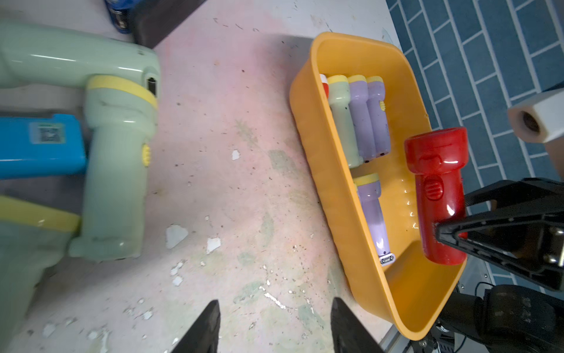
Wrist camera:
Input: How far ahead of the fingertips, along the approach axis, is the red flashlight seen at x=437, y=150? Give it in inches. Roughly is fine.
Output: 5 in
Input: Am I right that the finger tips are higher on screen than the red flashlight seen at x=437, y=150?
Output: no
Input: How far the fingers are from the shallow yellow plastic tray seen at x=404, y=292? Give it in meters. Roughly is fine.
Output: 0.29 m
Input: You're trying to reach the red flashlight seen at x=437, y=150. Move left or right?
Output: right
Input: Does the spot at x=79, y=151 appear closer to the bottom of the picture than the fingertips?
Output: no
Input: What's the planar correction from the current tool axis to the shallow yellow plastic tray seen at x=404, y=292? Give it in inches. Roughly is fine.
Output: right by 8 in and down by 7 in
